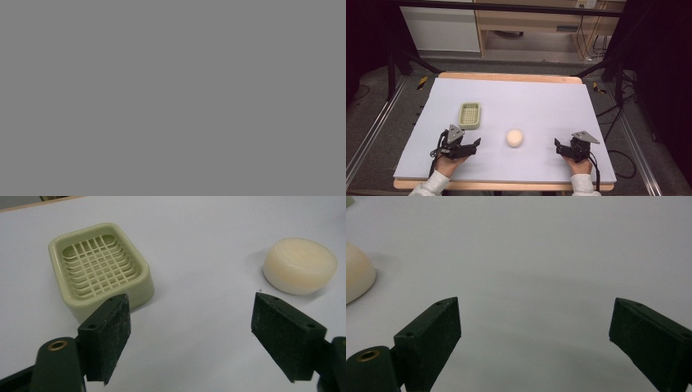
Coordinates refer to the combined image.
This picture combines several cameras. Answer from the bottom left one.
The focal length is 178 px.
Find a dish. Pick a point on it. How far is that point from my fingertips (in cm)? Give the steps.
Where the fingertips would meet: pixel (188, 305), depth ≈ 11.4 cm
Dish: pixel (100, 269), depth ≈ 19.9 cm
Ahead = object depth - fingertip depth = 19.9 - 11.4 = 8.5 cm
Right of the fingertips ≈ -9.1 cm
Down from the fingertips ≈ -3.5 cm
Total distance = √(ahead² + right² + down²) = √(8.5² + (-9.1)² + (-3.5)²) = 12.9 cm
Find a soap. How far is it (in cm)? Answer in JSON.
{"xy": [299, 264], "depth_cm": 17.6}
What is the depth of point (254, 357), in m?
0.154
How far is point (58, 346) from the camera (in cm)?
6.5
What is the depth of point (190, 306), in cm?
18.7
